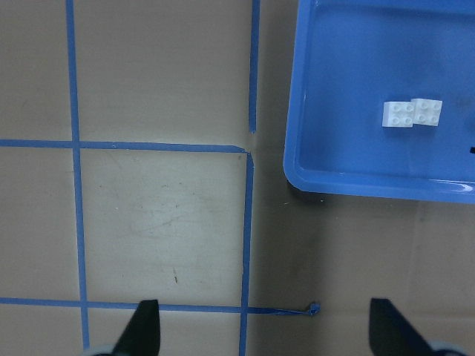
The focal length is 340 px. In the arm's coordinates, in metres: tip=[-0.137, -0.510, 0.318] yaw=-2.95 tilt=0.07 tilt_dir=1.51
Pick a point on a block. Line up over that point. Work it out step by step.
Block: pixel (398, 114)
Going straight down, the gripper lands at: (252, 180)
Offset right in the image ≈ 0.186 m
Offset up in the image ≈ 0.088 m
Image right, in the arm's axes = (cos(yaw), sin(yaw)) = (cos(-2.95), sin(-2.95)) = (-0.982, -0.190)
Image up, in the arm's axes = (-sin(yaw), cos(yaw)) = (0.190, -0.982)
Move = offset right × image right + offset up × image up = 0.186 × (-0.982, -0.190) + 0.088 × (0.190, -0.982) = (-0.166, -0.122) m
Goal = tip + move = (-0.137, -0.510) + (-0.166, -0.122) = (-0.303, -0.632) m
Length of the move = √((-0.166)² + (-0.122)²) = 0.206 m
Lined up before moving (within 0.02 m)? 0.206 ≥ 0.02, so no
